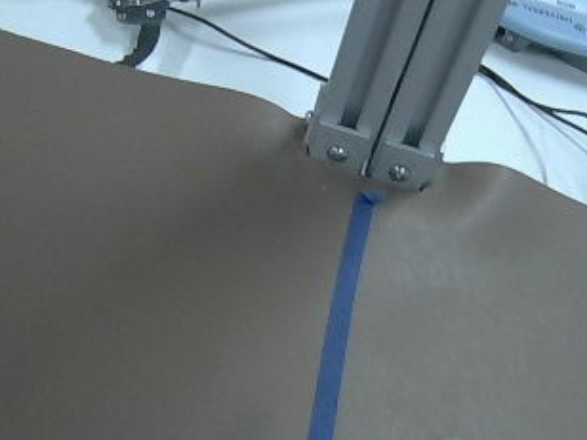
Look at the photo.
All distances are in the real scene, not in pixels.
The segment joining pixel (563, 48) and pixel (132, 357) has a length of 527 mm.
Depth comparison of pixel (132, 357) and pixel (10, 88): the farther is pixel (10, 88).
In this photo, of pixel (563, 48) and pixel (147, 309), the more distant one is pixel (563, 48).
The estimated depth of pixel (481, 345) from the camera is 396 mm.
